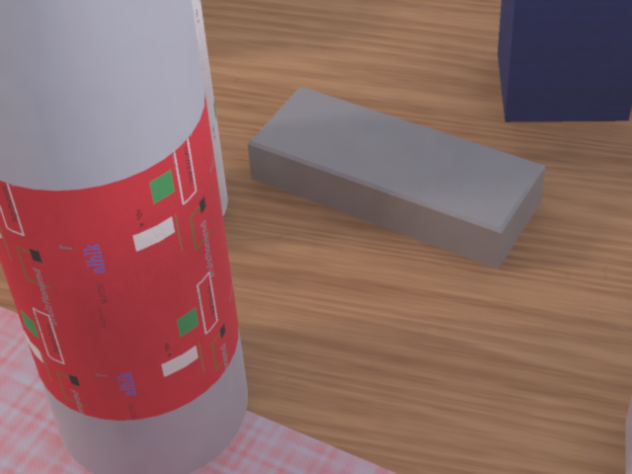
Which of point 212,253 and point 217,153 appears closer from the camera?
point 212,253

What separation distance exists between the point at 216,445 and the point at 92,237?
0.417 feet

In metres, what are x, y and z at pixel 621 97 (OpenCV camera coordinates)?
(0.147, -0.067, 0.570)

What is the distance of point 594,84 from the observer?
56.5 cm

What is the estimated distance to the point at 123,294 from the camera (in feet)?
1.220

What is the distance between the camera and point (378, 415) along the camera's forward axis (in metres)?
0.463

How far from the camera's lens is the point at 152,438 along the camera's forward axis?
42.6cm

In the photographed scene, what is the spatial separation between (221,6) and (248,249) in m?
0.194

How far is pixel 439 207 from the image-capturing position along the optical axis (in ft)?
1.670

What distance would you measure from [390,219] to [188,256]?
0.169 metres

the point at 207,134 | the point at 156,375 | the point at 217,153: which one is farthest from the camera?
the point at 217,153

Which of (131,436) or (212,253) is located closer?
(212,253)

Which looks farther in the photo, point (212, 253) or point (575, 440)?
point (575, 440)

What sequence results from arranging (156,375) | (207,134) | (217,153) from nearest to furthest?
(207,134) < (156,375) < (217,153)

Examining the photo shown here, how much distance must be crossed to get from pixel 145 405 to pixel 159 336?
0.034 meters

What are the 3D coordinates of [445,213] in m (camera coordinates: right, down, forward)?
(0.056, -0.010, 0.508)

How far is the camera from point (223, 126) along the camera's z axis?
1.944 ft

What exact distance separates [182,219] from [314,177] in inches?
6.96

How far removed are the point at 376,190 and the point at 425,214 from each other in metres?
0.024

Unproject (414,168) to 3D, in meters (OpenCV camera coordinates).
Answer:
(0.044, -0.031, 0.527)

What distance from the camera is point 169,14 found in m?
0.327

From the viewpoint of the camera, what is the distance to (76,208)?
1.128 ft

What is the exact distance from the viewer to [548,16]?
0.539 metres
